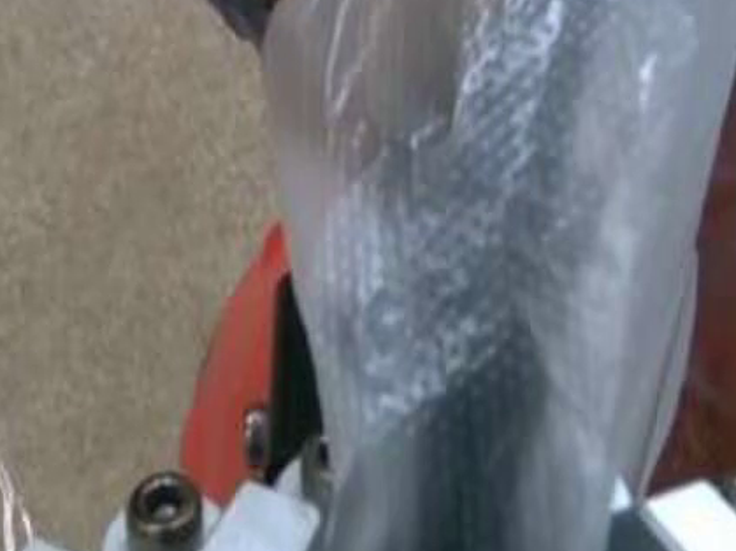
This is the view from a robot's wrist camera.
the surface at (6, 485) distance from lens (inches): 18
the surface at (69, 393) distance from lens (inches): 19
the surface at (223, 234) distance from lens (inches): 21
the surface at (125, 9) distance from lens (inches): 23
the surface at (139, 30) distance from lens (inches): 23
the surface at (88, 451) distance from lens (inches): 19
